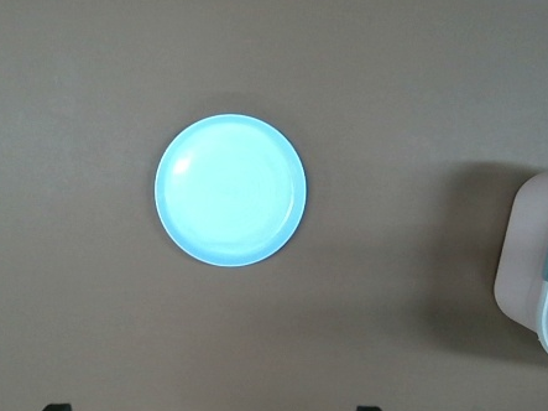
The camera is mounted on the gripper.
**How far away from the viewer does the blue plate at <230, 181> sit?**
0.600 meters

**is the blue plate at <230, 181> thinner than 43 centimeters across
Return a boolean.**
true

